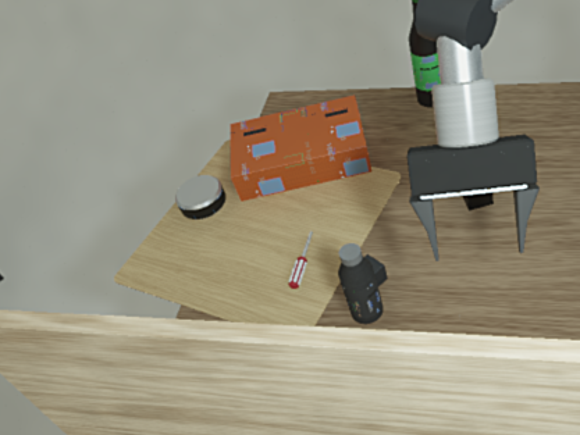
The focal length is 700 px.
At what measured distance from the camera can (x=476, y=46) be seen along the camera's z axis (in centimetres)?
74.4

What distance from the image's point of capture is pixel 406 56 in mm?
2599

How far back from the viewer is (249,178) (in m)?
1.226

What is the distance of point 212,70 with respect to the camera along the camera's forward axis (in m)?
2.847

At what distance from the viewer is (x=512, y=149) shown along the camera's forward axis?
0.745 m

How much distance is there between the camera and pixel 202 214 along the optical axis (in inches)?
49.01

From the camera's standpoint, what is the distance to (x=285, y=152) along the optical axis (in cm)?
123.1

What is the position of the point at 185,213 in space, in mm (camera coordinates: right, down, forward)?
(-181, -7, 1253)

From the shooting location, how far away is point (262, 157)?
123.6cm

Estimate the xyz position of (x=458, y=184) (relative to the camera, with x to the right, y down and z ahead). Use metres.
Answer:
(0.187, -0.037, 0.764)

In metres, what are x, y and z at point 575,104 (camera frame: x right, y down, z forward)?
(0.515, -0.205, 1.223)

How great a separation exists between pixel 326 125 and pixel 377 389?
0.703m

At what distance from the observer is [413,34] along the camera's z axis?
1.220 m

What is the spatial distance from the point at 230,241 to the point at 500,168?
1.866 feet
